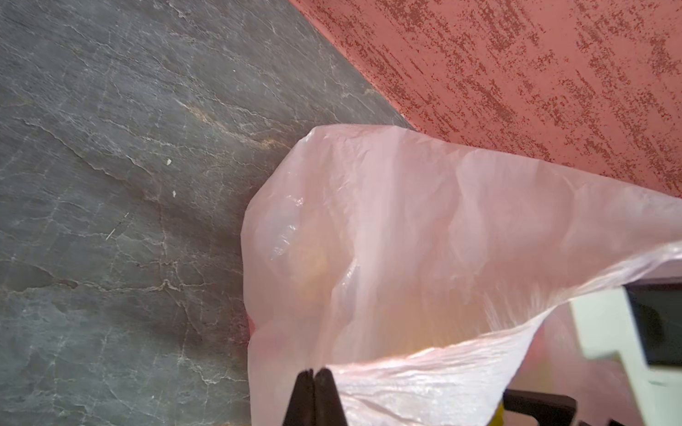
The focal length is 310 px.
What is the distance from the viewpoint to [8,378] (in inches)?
6.16

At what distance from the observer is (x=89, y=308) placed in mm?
191

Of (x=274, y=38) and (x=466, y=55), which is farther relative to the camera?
(x=466, y=55)

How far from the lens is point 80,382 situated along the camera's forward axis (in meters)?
0.176

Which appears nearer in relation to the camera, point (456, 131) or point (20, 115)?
point (20, 115)

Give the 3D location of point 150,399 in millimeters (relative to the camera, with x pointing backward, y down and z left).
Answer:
(-197, 117, 128)

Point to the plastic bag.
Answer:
[401,224]

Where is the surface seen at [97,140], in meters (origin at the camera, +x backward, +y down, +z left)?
(-0.230, -0.054, 0.195)

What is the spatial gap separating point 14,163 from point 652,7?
72.9 cm

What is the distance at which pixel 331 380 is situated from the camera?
0.287 ft

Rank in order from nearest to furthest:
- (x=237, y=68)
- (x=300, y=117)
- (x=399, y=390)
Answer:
1. (x=399, y=390)
2. (x=237, y=68)
3. (x=300, y=117)

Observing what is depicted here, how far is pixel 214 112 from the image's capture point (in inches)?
12.48

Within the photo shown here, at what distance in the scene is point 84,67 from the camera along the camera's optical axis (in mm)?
242

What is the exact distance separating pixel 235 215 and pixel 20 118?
16.8 cm

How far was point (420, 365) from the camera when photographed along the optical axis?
0.114 meters

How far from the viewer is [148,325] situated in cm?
21.1

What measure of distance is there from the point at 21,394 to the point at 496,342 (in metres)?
0.246

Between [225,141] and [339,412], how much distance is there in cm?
29.0
